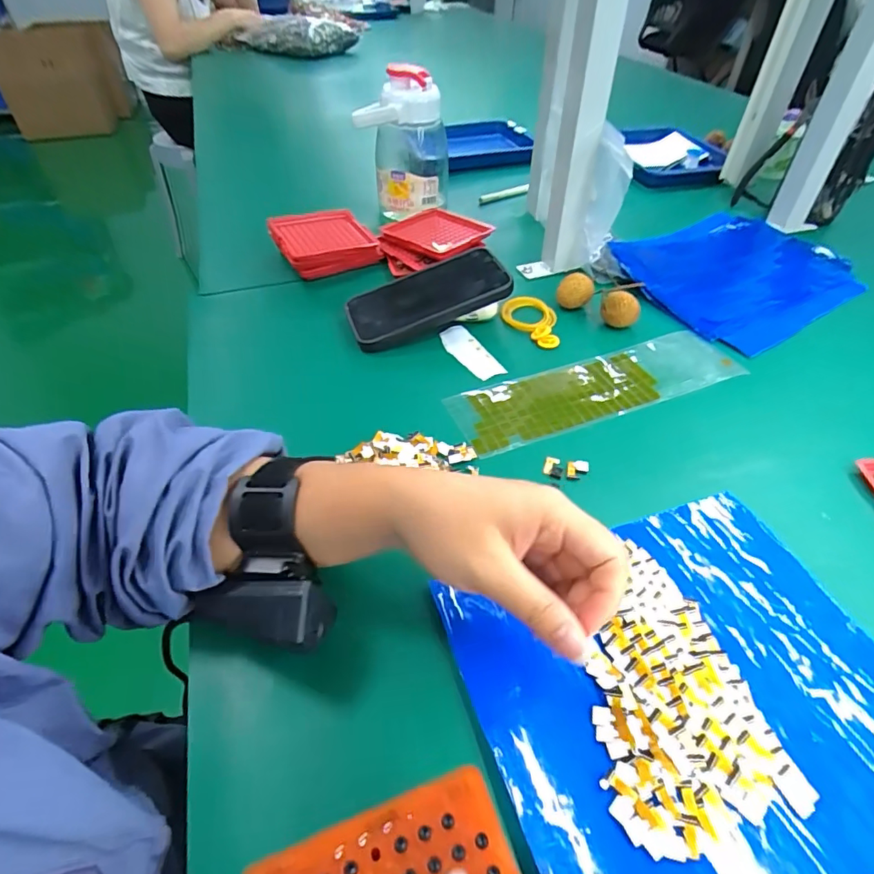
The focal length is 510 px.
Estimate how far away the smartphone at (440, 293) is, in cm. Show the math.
Edges: (352, 333), (507, 270)
Real size across the view ≈ 16.4 cm
Size in pixels = √((507 − 352)² + (333 − 270)²) = 167 px
Depth = focal length × real size ÷ size in pixels = 510 × 16.4 ÷ 167 = 50.1 cm
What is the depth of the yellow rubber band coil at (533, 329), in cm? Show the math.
Edges: (504, 302), (559, 343)
Real size across the view ≈ 7.0 cm
Size in pixels = √((559 − 504)² + (343 − 302)²) = 69 px
Depth = focal length × real size ÷ size in pixels = 510 × 7.0 ÷ 69 = 51.7 cm
